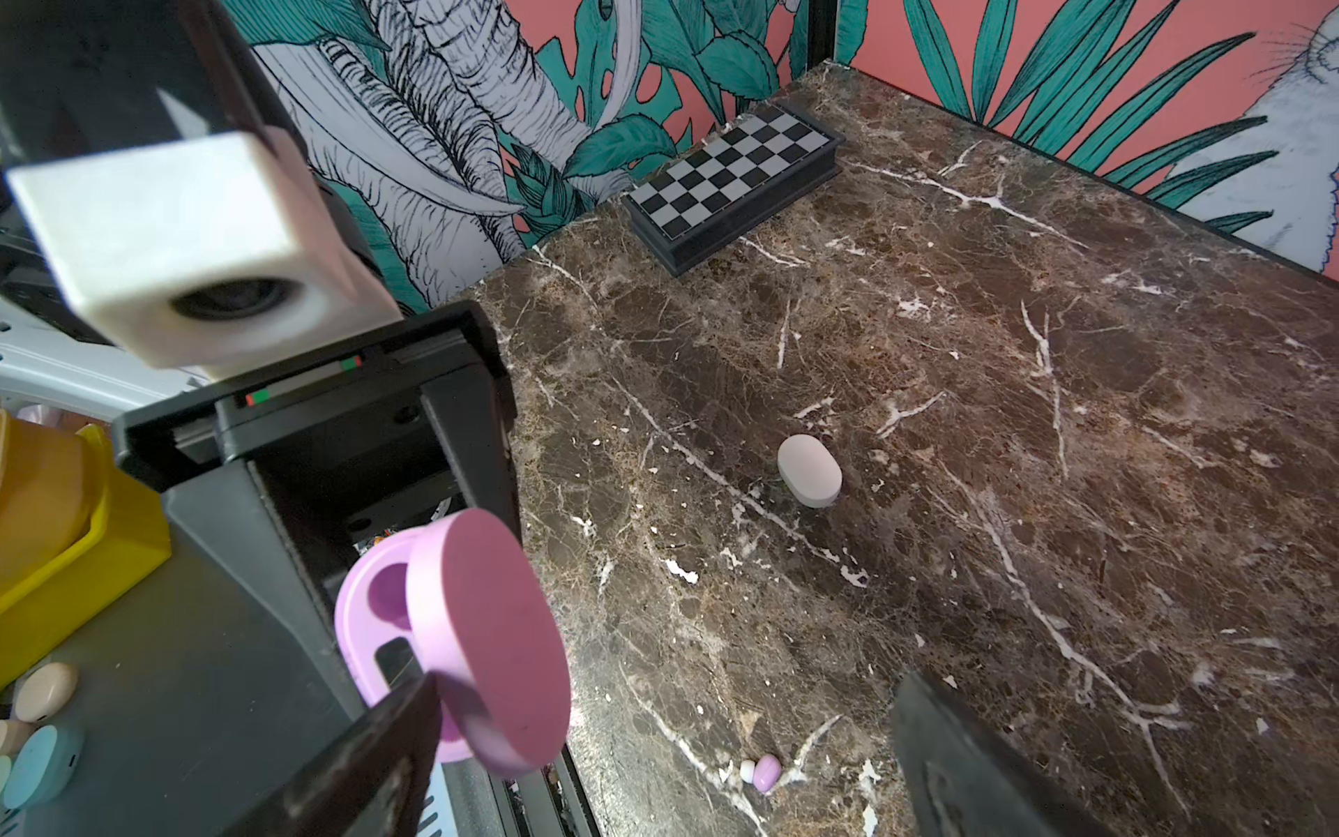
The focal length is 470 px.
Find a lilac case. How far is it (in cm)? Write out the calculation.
Location: (443, 585)
Edges: (405, 530), (504, 775)
Size in pixels = sqrt((504 - 405)**2 + (775 - 530)**2) = 264 px
Actual size ~ 5.7 cm
Distance from the camera = focal length * actual size / size in pixels = 470 * 5.7 / 264 = 10.1 cm
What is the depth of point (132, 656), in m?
0.47
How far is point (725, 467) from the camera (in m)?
0.43
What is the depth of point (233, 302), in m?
0.08
